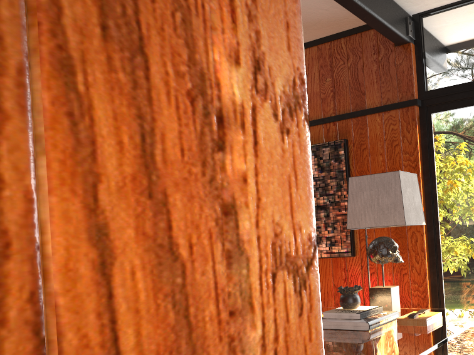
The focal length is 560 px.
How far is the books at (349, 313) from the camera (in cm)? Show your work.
Endpoints: (322, 315), (383, 310)
Physical span: about 29.2 cm
Apparent span = sqrt((383 - 322)^2 + (315 - 310)^2) = 61 px
Depth = focal length * physical span / apparent span = 560 * 29.2 / 61 = 268.1 cm
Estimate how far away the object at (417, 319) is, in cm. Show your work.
Endpoints: (396, 318), (442, 318)
Physical span: about 21.1 cm
Apparent span = 442 - 396 = 46 px
Depth = focal length * physical span / apparent span = 560 * 21.1 / 46 = 256.9 cm
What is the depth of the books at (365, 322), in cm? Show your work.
Endpoints: (323, 325), (398, 317)
Physical span: about 36.1 cm
Apparent span = sqrt((398 - 323)^2 + (325 - 317)^2) = 75 px
Depth = focal length * physical span / apparent span = 560 * 36.1 / 75 = 269.5 cm
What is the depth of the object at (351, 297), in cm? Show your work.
Endpoints: (349, 286), (349, 309)
Physical span: about 11.0 cm
Apparent span = 309 - 286 = 23 px
Depth = focal length * physical span / apparent span = 560 * 11.0 / 23 = 267.8 cm
